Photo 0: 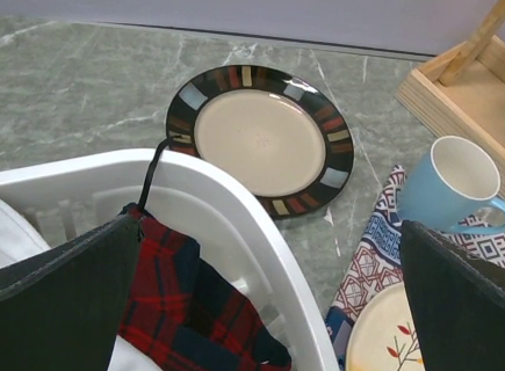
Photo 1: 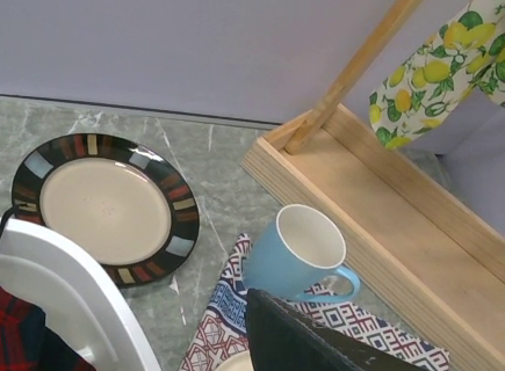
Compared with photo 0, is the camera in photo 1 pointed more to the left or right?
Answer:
right
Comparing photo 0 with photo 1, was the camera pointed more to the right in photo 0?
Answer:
no
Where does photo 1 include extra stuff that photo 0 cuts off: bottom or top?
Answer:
top
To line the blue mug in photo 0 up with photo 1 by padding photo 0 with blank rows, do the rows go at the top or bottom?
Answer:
top
